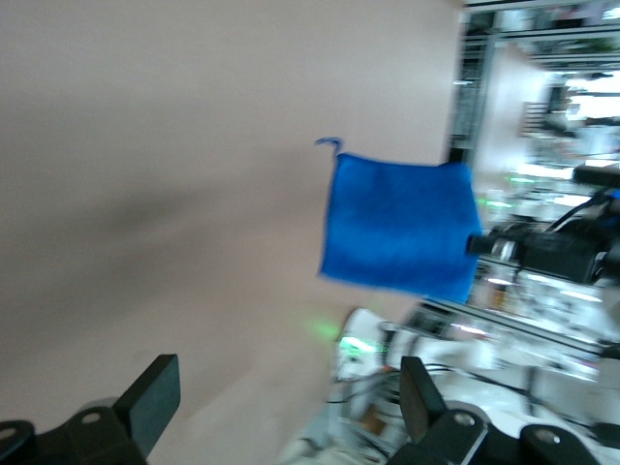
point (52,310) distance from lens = 0.435 m
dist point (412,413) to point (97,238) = 0.449 m
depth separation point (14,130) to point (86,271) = 0.088 m
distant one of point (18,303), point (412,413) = point (18,303)
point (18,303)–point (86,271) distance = 0.074 m
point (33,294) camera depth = 0.414 m
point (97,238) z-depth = 0.459 m
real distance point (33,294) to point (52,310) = 0.031 m
